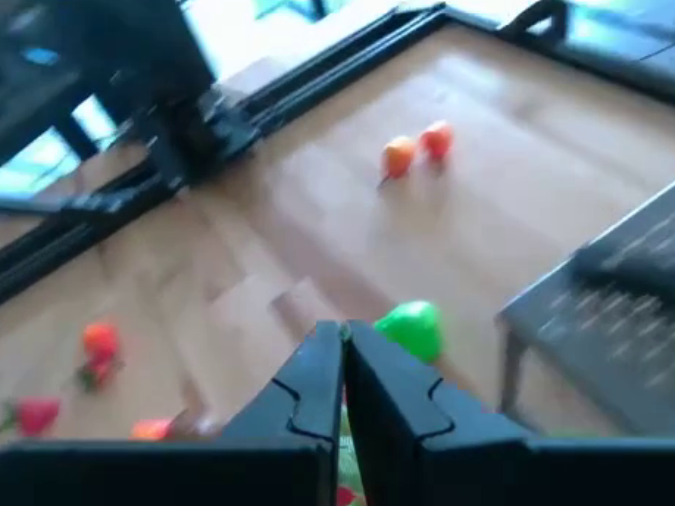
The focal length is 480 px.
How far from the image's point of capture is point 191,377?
1.325ft

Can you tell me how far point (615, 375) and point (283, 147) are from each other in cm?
44.7

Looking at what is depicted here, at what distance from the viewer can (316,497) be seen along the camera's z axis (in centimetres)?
3.5

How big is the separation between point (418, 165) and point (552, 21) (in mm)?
252

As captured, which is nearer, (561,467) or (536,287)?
(561,467)

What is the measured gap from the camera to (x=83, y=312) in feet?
1.583

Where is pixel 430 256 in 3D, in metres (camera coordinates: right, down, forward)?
(0.080, 0.003, 0.424)

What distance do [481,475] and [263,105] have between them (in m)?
0.622

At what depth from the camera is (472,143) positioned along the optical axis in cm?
49.7

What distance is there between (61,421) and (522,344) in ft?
1.295

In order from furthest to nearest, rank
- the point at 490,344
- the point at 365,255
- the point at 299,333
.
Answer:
the point at 365,255 → the point at 299,333 → the point at 490,344

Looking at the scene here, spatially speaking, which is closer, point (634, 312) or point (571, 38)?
point (634, 312)

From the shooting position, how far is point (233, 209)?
0.525m

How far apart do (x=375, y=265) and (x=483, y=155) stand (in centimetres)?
16.2

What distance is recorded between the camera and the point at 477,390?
344 mm

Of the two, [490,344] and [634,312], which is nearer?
[634,312]

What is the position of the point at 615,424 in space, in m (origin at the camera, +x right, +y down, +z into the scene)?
(0.110, 0.068, 0.195)

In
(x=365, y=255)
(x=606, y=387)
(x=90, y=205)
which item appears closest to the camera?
(x=606, y=387)

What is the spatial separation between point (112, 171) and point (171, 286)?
253 mm

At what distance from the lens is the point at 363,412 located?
0.083 m

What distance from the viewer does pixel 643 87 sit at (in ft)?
1.550

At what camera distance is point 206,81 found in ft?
1.704

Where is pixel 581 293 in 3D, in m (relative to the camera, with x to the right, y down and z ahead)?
(0.110, 0.018, 0.224)
